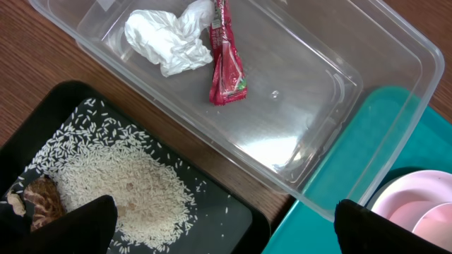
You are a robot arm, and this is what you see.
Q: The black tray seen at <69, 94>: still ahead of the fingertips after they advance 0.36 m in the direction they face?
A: No
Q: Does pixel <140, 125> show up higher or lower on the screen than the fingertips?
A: Higher
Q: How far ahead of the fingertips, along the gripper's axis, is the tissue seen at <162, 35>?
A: Approximately 0.166 m
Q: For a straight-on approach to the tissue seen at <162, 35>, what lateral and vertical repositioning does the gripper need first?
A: Left: 0.061 m, up: 0.055 m
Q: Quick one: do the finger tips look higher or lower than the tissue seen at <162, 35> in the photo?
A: Lower
